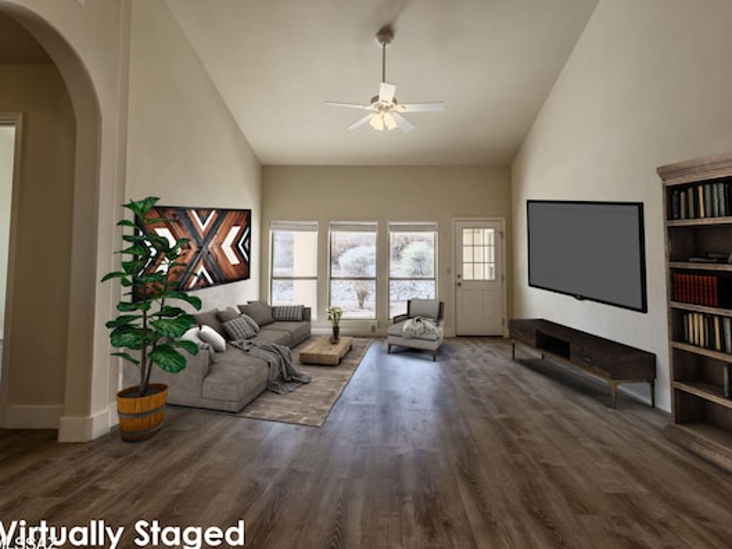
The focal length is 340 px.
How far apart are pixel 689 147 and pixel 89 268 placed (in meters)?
4.64

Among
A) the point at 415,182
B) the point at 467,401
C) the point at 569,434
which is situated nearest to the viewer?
the point at 569,434

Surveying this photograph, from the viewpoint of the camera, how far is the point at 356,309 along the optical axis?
21.8 feet

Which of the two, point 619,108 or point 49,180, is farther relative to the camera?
point 619,108

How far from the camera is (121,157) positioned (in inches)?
112

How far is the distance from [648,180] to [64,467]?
16.0 ft

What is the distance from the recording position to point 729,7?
2.25m

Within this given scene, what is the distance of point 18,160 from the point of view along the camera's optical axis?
2.72 m

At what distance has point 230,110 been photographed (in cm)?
537

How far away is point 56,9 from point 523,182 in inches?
232

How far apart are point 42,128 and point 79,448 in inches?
93.8

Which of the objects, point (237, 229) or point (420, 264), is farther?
point (420, 264)

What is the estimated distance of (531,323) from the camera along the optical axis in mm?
4456

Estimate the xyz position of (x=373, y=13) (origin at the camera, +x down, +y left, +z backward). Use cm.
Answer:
(-280, -9, -369)

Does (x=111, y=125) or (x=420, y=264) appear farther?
(x=420, y=264)

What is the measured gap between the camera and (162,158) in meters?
3.58

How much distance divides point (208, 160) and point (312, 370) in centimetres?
308

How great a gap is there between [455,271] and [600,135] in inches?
128

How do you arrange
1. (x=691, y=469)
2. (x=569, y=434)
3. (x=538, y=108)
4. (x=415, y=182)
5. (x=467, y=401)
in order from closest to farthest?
(x=691, y=469), (x=569, y=434), (x=467, y=401), (x=538, y=108), (x=415, y=182)

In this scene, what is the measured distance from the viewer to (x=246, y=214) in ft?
19.3

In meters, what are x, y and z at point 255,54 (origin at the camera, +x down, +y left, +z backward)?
(-2.72, 1.36, -4.34)

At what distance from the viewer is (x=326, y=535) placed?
5.09ft

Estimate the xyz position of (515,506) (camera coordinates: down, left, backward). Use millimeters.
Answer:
(1183, -762, -1717)
